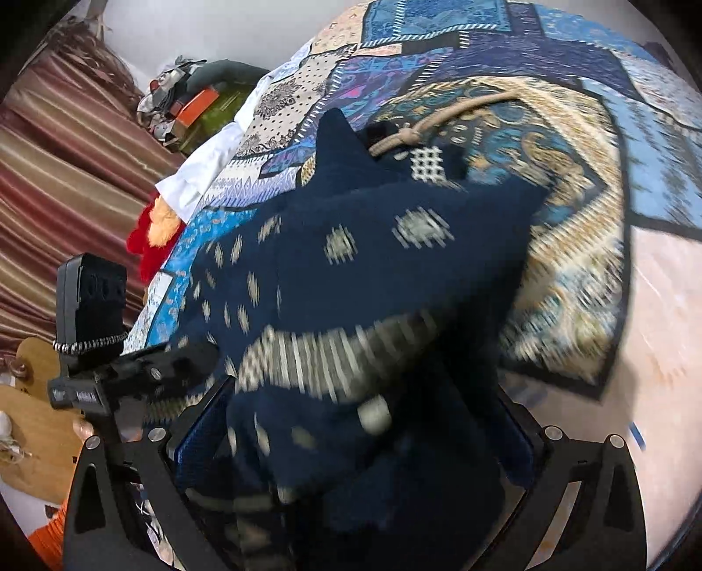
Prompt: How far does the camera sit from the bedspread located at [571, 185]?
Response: It's about 0.084 meters away.

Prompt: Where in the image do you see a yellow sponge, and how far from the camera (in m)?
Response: There isn't a yellow sponge in this view.

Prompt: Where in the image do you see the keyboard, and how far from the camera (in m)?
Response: This image doesn't seem to have a keyboard in it.

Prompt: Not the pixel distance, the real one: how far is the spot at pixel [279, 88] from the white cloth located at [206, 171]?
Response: Around 0.233 meters.

